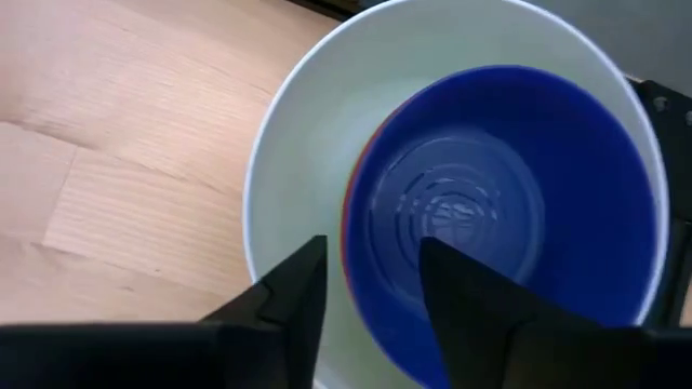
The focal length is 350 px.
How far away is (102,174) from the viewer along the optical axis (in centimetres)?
15.9

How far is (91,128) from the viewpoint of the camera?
6.24 inches

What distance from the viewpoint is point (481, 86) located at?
12.6 cm

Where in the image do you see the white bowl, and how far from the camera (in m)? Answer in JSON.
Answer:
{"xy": [315, 162], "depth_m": 0.147}

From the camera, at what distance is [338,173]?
0.522 ft

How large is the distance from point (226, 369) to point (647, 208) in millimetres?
152

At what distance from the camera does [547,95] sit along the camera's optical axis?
0.412ft

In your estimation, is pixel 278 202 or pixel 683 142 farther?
pixel 683 142

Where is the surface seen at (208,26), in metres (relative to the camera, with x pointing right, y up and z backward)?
(-0.065, 0.079, -0.166)

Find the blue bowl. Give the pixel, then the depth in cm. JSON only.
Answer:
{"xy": [508, 205], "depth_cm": 15.6}

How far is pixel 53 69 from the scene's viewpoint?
0.16m

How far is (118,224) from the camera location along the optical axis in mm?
160

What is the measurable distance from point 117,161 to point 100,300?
6.4 centimetres

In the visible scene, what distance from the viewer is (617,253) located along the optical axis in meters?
0.13

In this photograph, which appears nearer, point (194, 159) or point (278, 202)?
point (278, 202)

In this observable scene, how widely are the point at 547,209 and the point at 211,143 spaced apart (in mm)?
155

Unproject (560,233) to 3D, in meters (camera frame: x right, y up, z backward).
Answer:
(0.093, -0.017, -0.150)

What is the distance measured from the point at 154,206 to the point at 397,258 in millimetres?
114

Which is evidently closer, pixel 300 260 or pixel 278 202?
pixel 300 260
